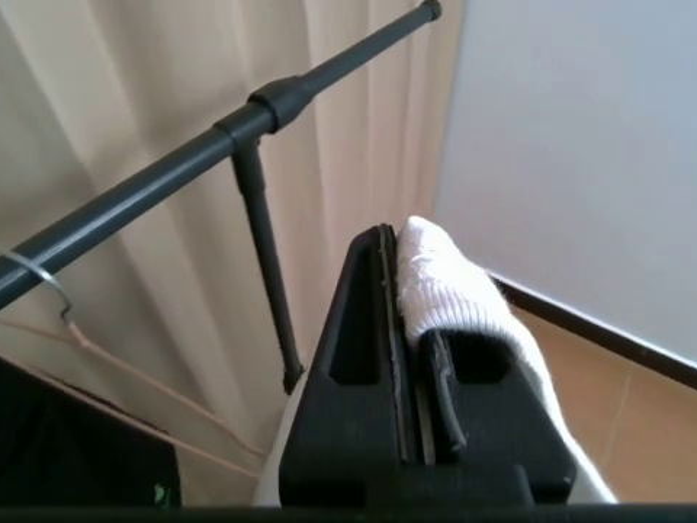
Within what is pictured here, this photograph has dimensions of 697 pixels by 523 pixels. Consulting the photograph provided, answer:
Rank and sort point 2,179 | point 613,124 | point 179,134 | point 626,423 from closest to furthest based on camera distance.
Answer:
1. point 2,179
2. point 179,134
3. point 613,124
4. point 626,423

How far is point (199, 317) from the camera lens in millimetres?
859

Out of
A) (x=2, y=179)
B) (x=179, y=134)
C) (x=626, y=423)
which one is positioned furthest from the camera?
(x=626, y=423)

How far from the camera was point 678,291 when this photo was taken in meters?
1.296

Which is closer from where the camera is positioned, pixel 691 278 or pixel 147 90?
pixel 147 90

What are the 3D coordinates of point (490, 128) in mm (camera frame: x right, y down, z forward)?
(395, -370, 1312)

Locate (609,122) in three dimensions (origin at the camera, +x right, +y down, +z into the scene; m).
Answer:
(0.621, -0.331, 1.110)

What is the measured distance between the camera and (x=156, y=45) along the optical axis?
1.845 feet

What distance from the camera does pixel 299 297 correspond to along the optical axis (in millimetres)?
1117

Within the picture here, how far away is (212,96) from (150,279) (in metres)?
0.263

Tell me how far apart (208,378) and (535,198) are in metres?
1.020

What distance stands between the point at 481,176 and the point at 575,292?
49.9 centimetres

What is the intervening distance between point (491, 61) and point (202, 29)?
0.836 meters

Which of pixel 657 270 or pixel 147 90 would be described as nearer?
pixel 147 90

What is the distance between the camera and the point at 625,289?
1.402 m

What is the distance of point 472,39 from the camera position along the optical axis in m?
1.173

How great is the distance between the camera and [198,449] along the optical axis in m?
1.017

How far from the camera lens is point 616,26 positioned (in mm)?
976

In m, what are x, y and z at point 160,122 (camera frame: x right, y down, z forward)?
(-0.235, -0.174, 0.602)

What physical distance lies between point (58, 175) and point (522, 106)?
3.534 ft

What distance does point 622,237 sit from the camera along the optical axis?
1290mm

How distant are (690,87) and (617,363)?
92.4cm

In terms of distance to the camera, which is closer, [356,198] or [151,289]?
[151,289]
